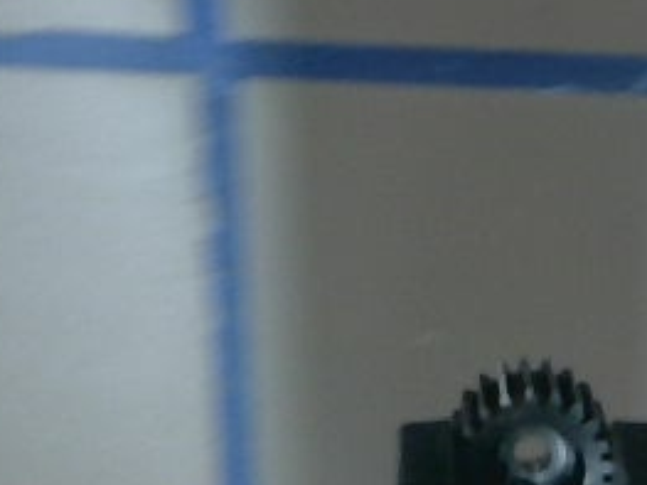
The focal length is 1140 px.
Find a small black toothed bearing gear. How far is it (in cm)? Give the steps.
Location: (537, 471)
Edges: (460, 456), (607, 446)
Size in pixels = √((607 − 460)² + (456 − 446)²) = 147 px
True size ≈ 1.9 cm
Distance = focal length × true size ÷ size in pixels = 1140 × 1.9 ÷ 147 = 14.7 cm
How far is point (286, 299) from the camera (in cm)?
28.8
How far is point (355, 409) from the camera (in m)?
0.298
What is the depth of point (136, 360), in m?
0.294
